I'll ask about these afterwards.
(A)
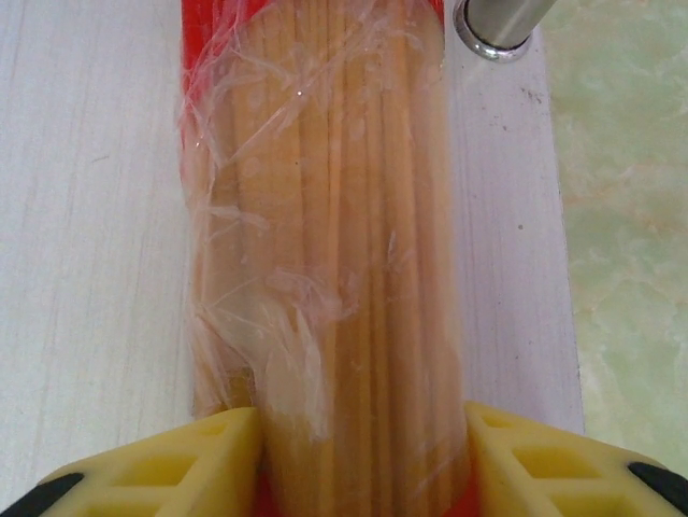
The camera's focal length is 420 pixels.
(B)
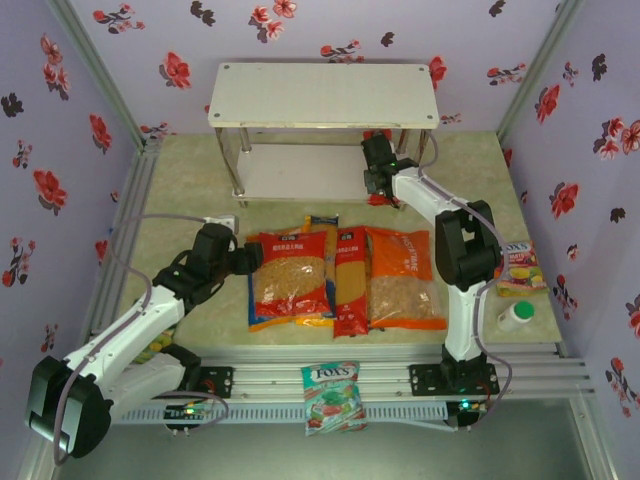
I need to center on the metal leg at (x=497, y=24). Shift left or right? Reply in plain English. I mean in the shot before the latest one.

Easy: right.

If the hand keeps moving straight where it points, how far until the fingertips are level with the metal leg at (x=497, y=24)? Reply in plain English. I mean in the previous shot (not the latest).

That'd be 3.8 inches.

